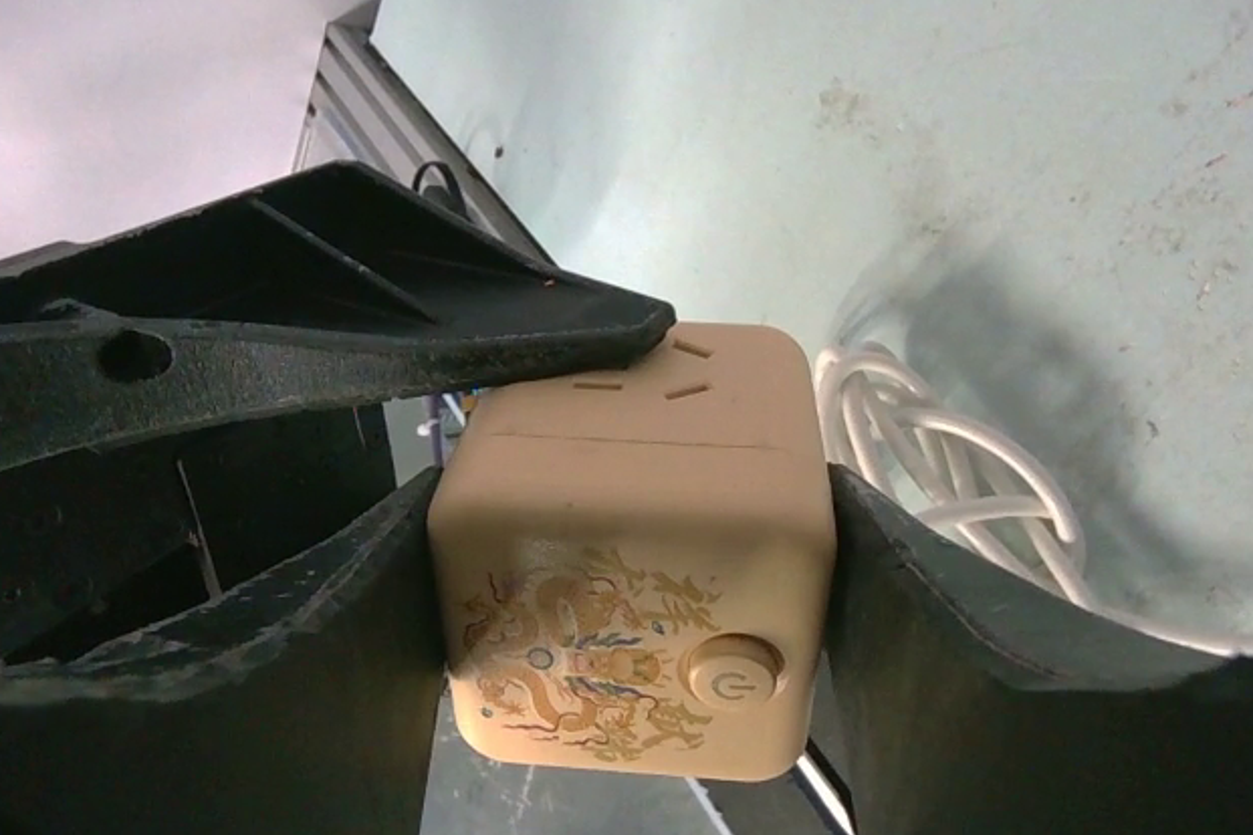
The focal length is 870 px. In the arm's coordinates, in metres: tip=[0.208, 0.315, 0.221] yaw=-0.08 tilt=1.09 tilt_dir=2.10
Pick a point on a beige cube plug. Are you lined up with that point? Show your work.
Beige cube plug: at (634, 505)
Spot straight below the gripper: (1112, 395)
Error right in the picture ≈ 0.028 m (measured in the arm's xy plane; from this camera angle, the point appears left of the landing spot)
Error up in the picture ≈ 0.003 m
Picture right, in the arm's axes = (cos(yaw), sin(yaw)) = (cos(-0.08), sin(-0.08)) = (0.997, -0.080)
Picture up, in the arm's axes = (-sin(yaw), cos(yaw)) = (0.080, 0.997)
Move = error right × picture right + error up × picture up = 0.028 × (0.997, -0.080) + 0.003 × (0.080, 0.997) = (0.028, 0.001) m
Target = tip + move = (0.208, 0.315) + (0.028, 0.001) = (0.236, 0.316) m
Distance to move = √(0.028² + 0.001²) = 0.028 m
Lined up (within 0.02 m)? 0.028 ≥ 0.02, so no
